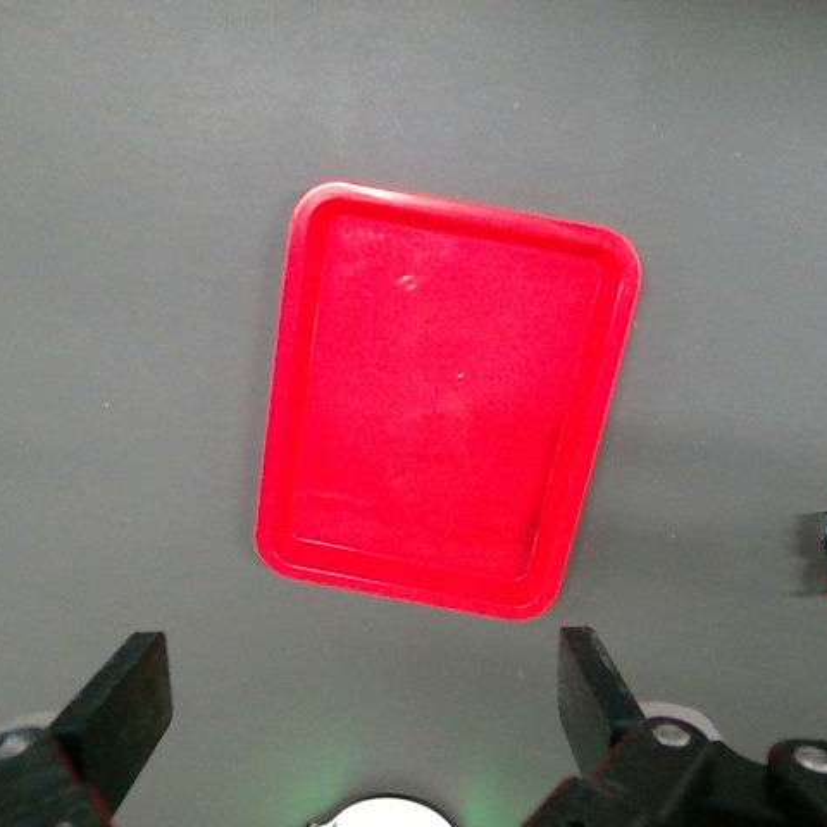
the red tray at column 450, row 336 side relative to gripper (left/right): right
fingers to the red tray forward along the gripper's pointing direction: 388 millimetres
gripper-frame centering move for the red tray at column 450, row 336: 44 millimetres to the right and 97 millimetres up
